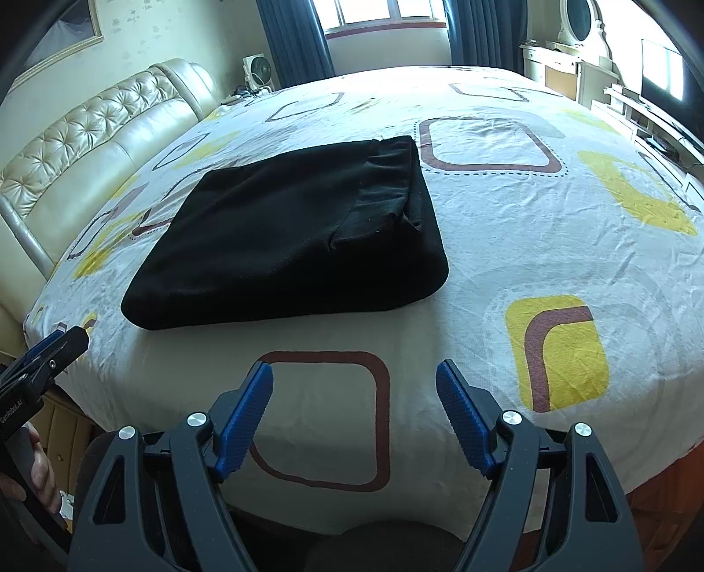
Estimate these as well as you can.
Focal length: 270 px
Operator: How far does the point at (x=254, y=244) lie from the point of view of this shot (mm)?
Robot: 180
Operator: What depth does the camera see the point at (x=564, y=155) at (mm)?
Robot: 274
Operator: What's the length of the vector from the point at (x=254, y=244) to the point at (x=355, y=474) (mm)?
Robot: 161
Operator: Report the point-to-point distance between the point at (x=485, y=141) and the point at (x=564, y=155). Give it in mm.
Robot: 133
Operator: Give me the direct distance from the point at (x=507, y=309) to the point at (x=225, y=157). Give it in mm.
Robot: 610
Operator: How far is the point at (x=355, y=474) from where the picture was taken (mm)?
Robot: 122
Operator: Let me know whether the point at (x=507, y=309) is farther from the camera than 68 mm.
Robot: yes
